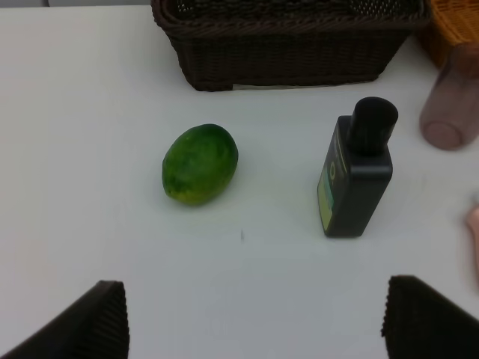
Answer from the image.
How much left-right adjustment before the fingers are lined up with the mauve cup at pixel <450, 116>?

8.2 inches to the right

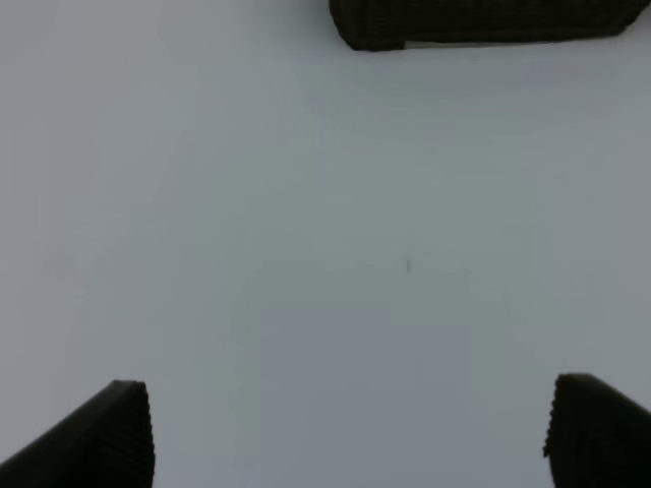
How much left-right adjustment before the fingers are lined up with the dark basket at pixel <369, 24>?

1.2 inches to the right

